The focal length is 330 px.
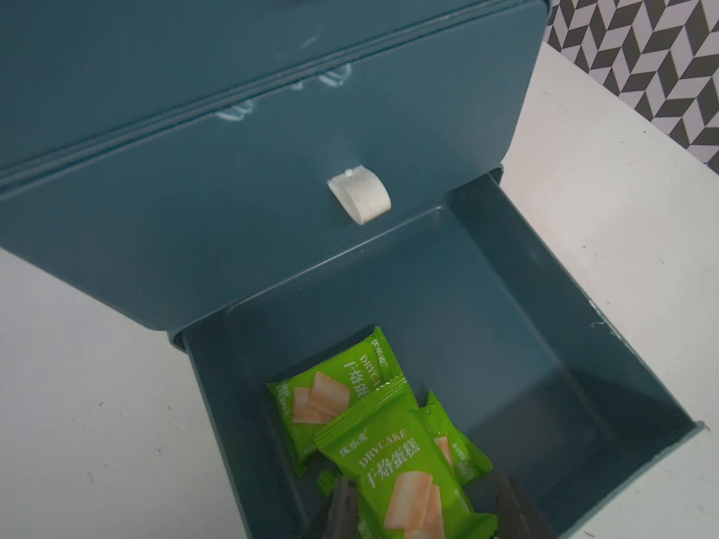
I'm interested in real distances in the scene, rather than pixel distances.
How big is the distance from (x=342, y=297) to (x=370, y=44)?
0.155 m

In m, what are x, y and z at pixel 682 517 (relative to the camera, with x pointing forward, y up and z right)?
(0.152, -0.131, 0.182)

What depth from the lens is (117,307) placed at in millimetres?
133

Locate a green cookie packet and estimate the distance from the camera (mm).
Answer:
(415, 490), 147 mm

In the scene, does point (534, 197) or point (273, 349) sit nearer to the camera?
point (273, 349)

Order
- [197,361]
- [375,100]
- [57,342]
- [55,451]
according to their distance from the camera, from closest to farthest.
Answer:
[375,100] < [197,361] < [55,451] < [57,342]

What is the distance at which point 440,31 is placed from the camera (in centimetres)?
11.5

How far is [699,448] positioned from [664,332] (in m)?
0.073

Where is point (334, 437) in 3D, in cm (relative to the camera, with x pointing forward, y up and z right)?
(16.9, -8.2, -1.2)

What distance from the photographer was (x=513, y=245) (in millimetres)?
209

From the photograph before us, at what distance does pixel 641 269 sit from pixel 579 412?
0.421 ft

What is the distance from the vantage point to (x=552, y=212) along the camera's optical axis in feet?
0.873

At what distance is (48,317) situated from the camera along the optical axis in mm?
265

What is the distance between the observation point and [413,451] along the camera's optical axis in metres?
0.155

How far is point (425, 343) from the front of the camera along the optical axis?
0.216 meters

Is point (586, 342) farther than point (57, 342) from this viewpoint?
No

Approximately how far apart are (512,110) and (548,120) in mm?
217

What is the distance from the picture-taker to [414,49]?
11.4 centimetres
